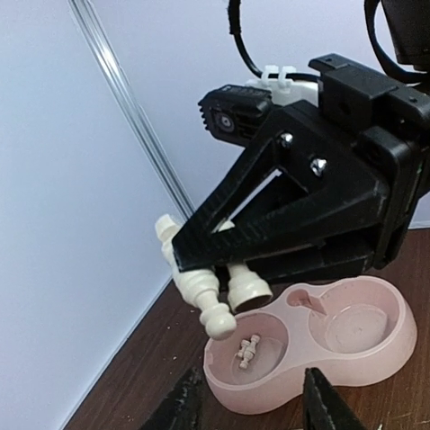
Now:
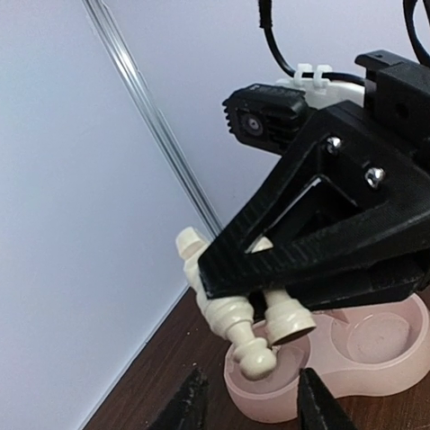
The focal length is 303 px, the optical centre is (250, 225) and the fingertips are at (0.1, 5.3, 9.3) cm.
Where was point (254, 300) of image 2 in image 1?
[220, 274]
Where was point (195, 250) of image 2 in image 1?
[171, 233]
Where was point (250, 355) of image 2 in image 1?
[213, 318]
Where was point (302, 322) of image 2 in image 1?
[260, 290]
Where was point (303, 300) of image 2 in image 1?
[262, 274]
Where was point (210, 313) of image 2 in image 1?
[183, 284]
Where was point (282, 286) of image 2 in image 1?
[243, 261]
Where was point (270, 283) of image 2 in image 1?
[229, 257]
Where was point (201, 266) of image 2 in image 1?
[174, 245]
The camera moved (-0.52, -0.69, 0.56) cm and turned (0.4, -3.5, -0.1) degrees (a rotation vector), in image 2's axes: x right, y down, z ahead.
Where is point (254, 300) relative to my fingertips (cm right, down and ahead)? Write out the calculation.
Match in image 1: (220, 274)
Lens distortion: small
Corrected for the turn = (220, 274) rotated by (-0.4, 3.5, 0.1) degrees = (238, 276)
Parallax in y = 276 − 300 = -24 px
Pixels from centre = 276 − 225 = 51 px
Depth = (focal length × move down − pixels from centre × move ahead) ÷ parallax = (303 × (-0.69) − 51 × 0.56) ÷ (-24) = (-209.07 − 28.56) ÷ (-24) = -237.63 ÷ (-24) = 9.9 cm
Right of the camera = (x − centre x) × depth ÷ focal length = (254 − 250) × 9.9 ÷ 303 = 0.1 cm
Down from the camera = (y − centre y) × depth ÷ focal length = (300 − 225) × 9.9 ÷ 303 = 2.5 cm
Offset = (right, down, depth) − fingertips = (0.1, 2.5, 9.9) − (0.1, 5.3, 9.3) = (0.0, -2.8, 0.6) cm
Between the fingers? no
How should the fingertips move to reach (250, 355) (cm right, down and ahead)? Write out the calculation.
Match in image 1: (213, 318)
Lens distortion: too large to triangulate
Depth by eye ≈ 8.4 cm
Right of the camera ≈ 0.0 cm
Down from the camera ≈ 3.9 cm
Offset = (right, down, depth) − fingertips = (0.0, 3.9, 8.4) − (0.1, 5.3, 9.3) = (-0.1, -1.4, -0.9) cm
Between the fingers? maybe
